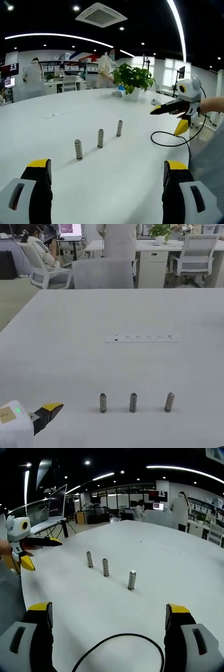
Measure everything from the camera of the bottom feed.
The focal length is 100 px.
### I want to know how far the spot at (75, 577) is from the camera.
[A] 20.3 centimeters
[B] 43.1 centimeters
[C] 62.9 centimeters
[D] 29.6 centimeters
D

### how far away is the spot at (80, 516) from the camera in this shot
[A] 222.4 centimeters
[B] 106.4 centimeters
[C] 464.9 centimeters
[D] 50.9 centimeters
C

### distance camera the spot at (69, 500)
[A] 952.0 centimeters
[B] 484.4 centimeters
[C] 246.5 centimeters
B

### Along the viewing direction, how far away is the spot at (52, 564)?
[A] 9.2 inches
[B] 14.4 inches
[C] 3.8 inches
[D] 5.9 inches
B

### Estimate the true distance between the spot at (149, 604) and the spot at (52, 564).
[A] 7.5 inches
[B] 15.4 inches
B

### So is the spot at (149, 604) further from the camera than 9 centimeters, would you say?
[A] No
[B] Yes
B

